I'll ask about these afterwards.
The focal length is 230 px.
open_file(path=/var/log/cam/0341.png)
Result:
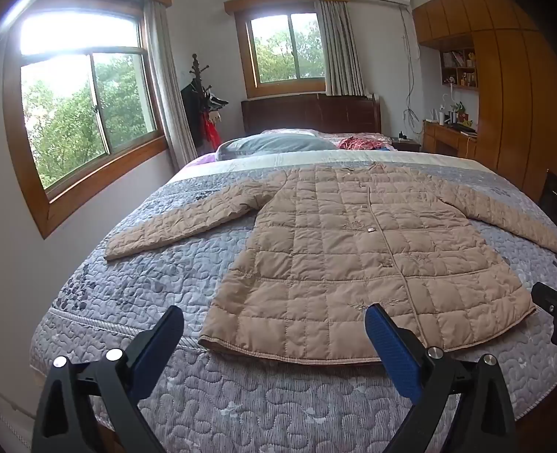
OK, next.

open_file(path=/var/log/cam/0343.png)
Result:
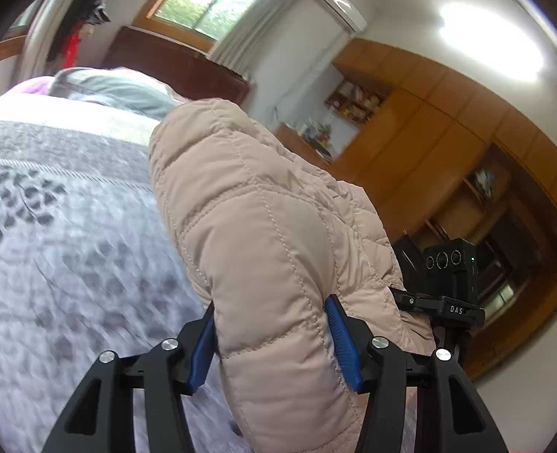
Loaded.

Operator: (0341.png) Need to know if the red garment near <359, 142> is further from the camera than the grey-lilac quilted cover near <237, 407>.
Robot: yes
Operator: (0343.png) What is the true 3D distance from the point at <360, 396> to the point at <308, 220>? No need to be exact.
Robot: 0.1 m
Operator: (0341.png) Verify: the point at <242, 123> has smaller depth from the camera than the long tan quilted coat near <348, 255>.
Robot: no
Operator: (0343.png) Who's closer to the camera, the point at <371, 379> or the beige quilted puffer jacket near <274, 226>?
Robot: The point at <371, 379> is closer to the camera.
